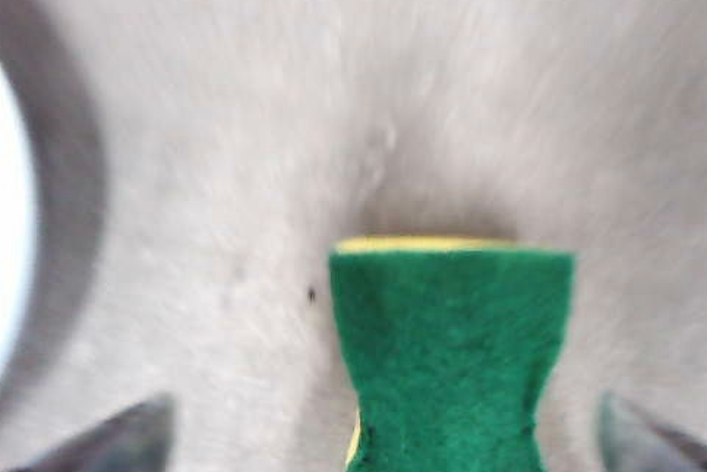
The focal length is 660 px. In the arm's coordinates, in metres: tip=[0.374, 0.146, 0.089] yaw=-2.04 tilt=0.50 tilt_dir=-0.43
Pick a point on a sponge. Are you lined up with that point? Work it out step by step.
Sponge: pixel (453, 323)
Where the gripper would land: (389, 399)
Offset right in the image ≈ 0.017 m
Offset up in the image ≈ 0.020 m
Image right, in the arm's axes = (cos(yaw), sin(yaw)) = (cos(-2.04), sin(-2.04)) = (-0.452, -0.892)
Image up, in the arm's axes = (-sin(yaw), cos(yaw)) = (0.892, -0.452)
Move = offset right * image right + offset up * image up = 0.017 * (-0.452, -0.892) + 0.020 * (0.892, -0.452) = (0.010, -0.024) m
Goal = tip + move = (0.374, 0.146) + (0.010, -0.024) = (0.384, 0.122) m
Length of the move = sqrt(0.010^2 + (-0.024)^2) = 0.026 m
Lined up (within 0.02 m)? 0.026 >= 0.02, so no
